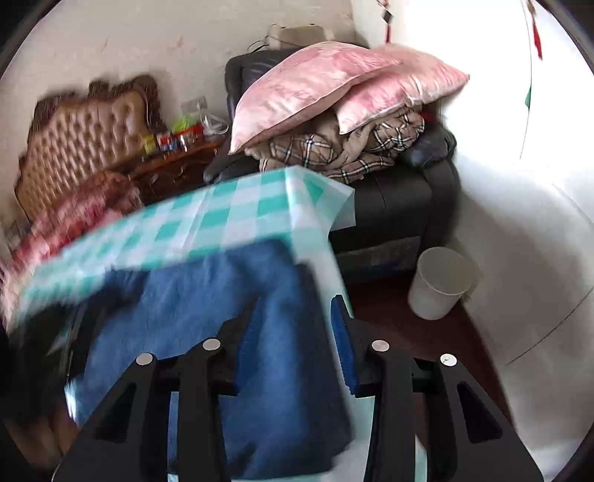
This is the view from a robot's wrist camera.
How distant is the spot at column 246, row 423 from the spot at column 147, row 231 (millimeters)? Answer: 458 millimeters
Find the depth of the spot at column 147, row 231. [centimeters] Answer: 43.6 centimeters
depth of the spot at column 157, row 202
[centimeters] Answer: 109.7 centimeters
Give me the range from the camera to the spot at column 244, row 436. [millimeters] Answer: 121 millimeters
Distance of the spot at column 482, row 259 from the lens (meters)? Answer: 0.647 meters
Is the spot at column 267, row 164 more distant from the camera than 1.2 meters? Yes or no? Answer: no
